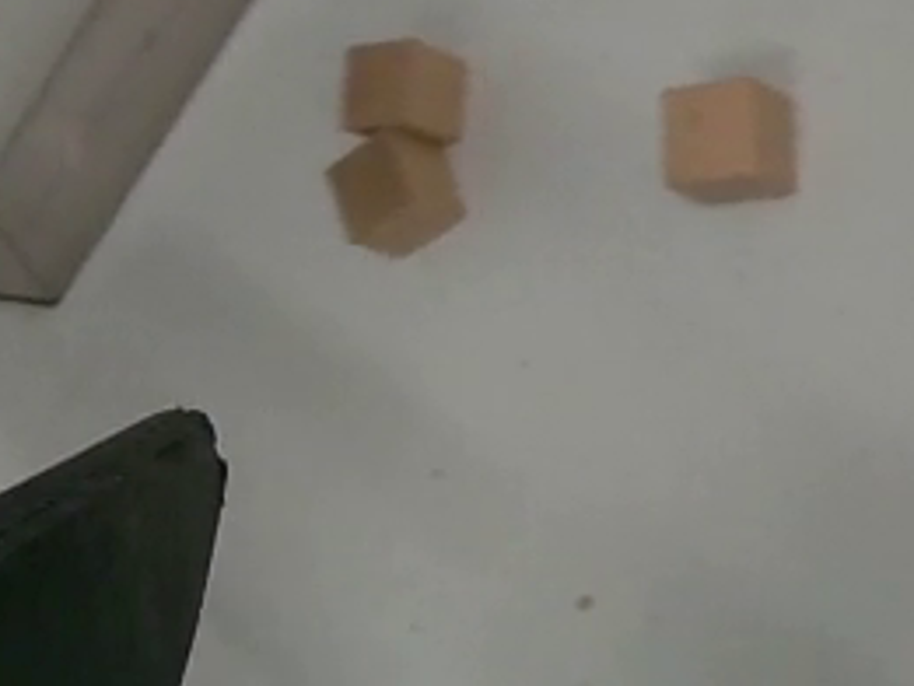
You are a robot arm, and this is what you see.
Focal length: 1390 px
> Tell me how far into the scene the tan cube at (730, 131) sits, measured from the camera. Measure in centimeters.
40 cm.
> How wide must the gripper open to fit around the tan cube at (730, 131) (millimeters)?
40 mm.
